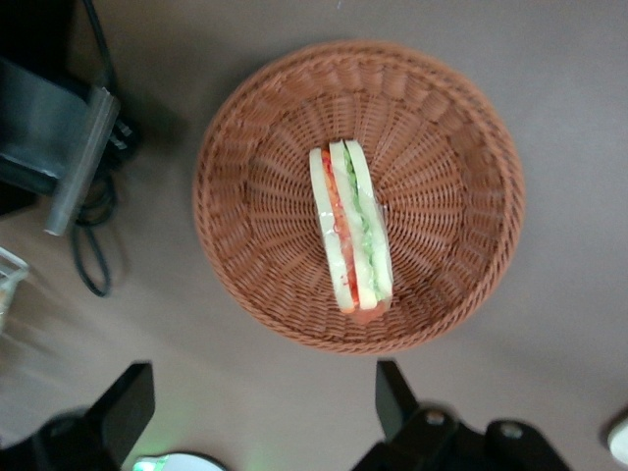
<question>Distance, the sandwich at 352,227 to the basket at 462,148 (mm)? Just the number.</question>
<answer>125</answer>
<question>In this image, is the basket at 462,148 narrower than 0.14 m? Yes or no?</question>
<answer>no</answer>
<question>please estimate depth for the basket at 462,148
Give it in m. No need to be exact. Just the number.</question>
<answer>0.34</answer>
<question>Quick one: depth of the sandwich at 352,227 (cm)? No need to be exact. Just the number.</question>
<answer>32</answer>
